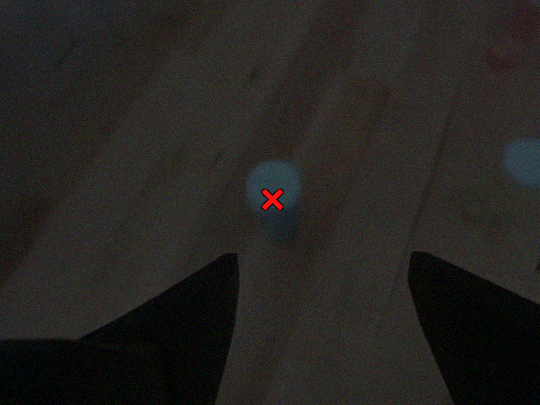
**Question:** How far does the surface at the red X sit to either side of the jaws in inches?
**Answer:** left by 0.7 inches

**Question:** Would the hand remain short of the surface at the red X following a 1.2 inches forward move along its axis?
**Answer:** yes

